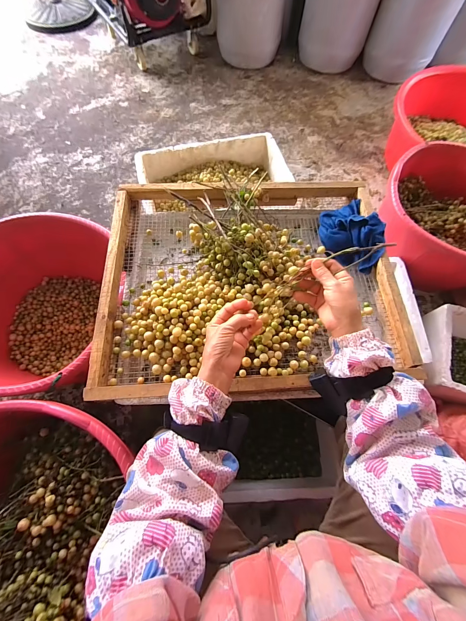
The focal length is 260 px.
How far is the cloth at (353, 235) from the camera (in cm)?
56.1
